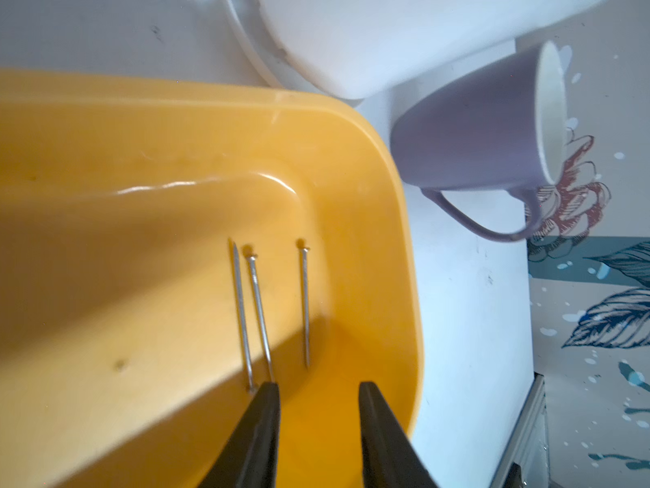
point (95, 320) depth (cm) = 10.6
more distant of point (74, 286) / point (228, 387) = point (228, 387)
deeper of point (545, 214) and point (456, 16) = point (545, 214)
